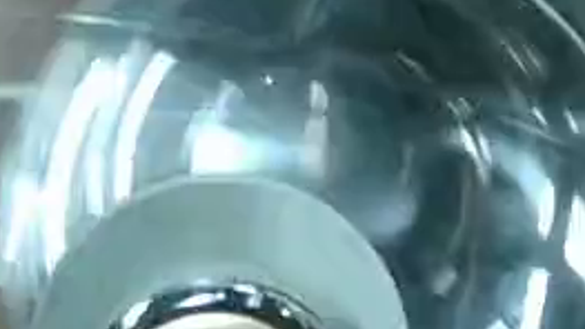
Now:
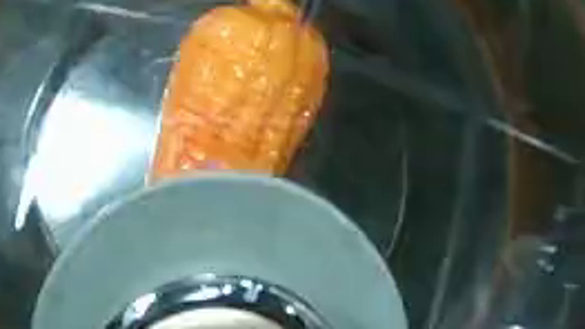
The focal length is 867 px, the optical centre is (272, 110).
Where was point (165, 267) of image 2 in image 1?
moved
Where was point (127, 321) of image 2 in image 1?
moved
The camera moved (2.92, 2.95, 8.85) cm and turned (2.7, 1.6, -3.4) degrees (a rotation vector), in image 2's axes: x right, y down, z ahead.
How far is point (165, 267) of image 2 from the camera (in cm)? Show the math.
In image 1: it moved, so can't triangulate
Depth ~ 14.4 cm
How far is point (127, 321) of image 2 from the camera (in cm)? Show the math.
In image 1: it moved, so can't triangulate
Depth ~ 13.0 cm
